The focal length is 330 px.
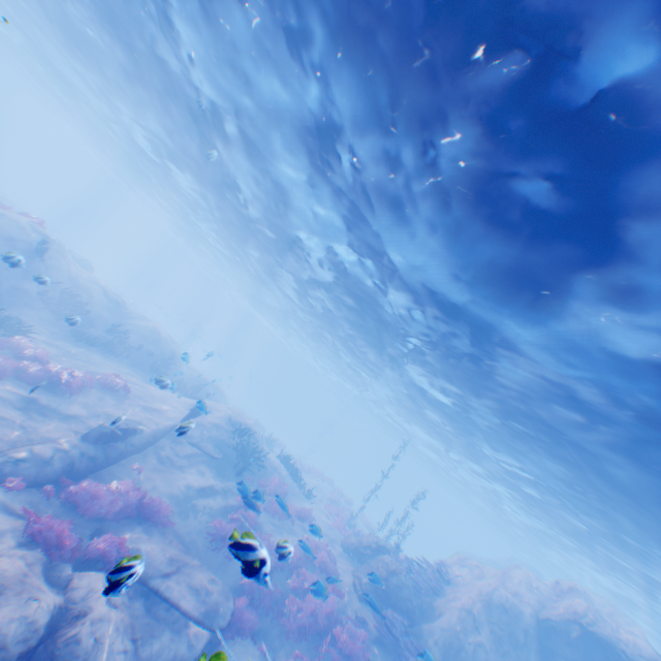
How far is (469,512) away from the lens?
197 ft

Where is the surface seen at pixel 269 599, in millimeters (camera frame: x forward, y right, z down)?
(12047, -2240, 9807)

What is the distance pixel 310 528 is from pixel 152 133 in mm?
26932

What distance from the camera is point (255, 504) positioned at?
10266 millimetres

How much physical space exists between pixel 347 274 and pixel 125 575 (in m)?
15.6

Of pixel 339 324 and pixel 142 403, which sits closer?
pixel 142 403

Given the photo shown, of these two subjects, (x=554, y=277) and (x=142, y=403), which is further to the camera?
(x=142, y=403)

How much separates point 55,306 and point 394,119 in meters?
19.7

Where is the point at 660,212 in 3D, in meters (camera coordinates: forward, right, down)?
(5.77, 5.76, -2.07)

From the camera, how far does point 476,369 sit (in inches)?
600

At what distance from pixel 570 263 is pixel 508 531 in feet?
163

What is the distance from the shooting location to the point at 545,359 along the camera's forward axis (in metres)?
11.1

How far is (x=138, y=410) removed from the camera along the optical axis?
1508 cm

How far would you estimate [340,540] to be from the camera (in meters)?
19.9

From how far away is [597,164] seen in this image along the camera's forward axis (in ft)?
19.4

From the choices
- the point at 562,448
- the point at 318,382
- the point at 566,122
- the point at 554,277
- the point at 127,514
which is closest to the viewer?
the point at 566,122

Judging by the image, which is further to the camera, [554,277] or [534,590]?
[534,590]

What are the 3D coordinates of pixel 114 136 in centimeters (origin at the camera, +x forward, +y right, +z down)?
(3350, -2193, -1963)

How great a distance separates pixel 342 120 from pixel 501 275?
6415mm

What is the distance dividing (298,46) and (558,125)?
22.1ft

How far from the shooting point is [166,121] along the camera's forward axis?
64.2 ft

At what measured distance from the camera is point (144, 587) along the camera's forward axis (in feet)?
30.7

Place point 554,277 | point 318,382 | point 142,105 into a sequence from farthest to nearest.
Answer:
point 318,382
point 142,105
point 554,277
